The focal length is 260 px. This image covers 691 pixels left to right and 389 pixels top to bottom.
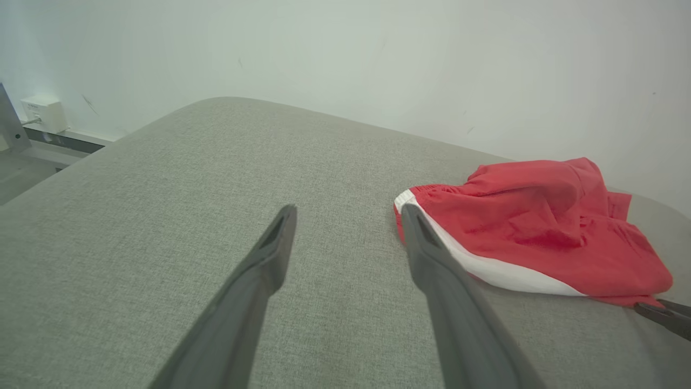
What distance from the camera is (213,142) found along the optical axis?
12.84 inches

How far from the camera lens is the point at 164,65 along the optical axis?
62.2 centimetres

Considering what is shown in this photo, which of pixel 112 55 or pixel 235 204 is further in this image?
pixel 112 55

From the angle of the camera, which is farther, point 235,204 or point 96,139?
point 96,139

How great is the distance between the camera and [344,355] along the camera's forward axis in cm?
17.8

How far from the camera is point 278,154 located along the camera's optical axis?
32.4 centimetres

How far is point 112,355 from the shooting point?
15.7 centimetres

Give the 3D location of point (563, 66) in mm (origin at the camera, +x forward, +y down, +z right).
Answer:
(554, -305, 484)

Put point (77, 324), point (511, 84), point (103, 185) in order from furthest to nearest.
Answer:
point (511, 84) → point (103, 185) → point (77, 324)

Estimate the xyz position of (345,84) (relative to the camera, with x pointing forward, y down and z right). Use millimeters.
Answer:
(617, -286, 1)

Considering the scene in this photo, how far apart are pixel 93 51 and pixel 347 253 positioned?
2.788 feet

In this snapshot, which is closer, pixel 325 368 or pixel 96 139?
pixel 325 368

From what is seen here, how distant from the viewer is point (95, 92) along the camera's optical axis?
2.207 ft

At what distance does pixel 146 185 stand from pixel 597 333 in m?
0.439

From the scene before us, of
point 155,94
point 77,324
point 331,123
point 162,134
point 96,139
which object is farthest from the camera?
point 96,139

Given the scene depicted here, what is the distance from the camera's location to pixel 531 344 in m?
0.203

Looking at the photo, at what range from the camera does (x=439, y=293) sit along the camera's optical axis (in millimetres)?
74

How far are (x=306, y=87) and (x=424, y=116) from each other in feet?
0.973

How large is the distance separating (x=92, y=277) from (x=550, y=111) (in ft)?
2.776

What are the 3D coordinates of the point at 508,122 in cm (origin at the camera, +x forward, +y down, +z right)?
(63.1, -20.2, 40.2)

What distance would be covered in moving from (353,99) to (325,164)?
376 millimetres

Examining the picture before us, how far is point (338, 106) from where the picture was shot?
25.43 inches

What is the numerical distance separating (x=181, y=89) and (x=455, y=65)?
26.29 inches
